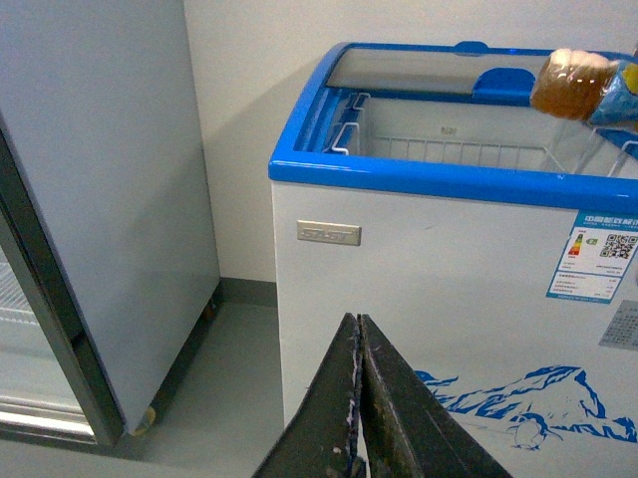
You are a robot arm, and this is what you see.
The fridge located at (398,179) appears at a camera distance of 37.7 cm.
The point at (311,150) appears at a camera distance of 43.6 cm.
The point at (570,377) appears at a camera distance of 47.6 cm.
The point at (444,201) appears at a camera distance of 38.5 cm.
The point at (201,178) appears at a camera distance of 100.2 cm.
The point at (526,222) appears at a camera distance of 38.2 cm.
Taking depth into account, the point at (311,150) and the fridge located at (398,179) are 11.0 cm apart.
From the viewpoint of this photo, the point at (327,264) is 44.8 cm away.
